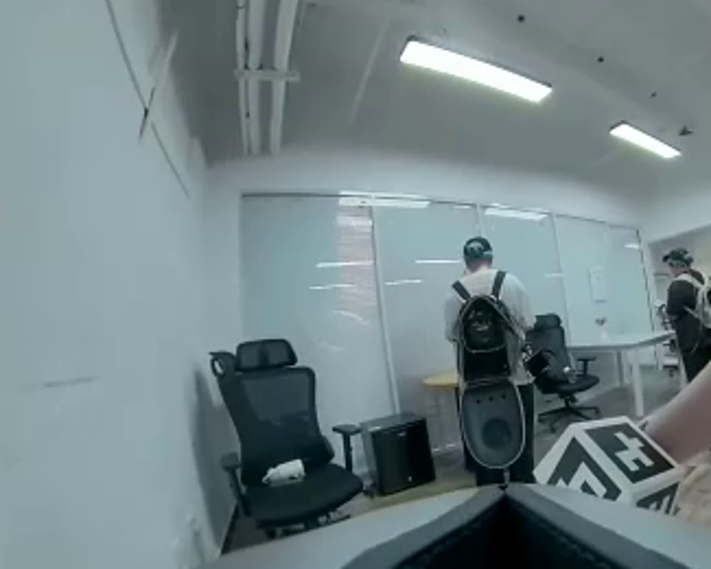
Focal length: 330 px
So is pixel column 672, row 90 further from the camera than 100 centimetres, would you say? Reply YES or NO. YES
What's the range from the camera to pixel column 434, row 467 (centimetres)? 236.2
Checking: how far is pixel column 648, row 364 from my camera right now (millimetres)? 3528
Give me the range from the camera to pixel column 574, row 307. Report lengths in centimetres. 337.5
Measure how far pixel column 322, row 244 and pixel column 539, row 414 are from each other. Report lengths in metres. 2.757
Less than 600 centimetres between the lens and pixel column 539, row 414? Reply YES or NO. YES
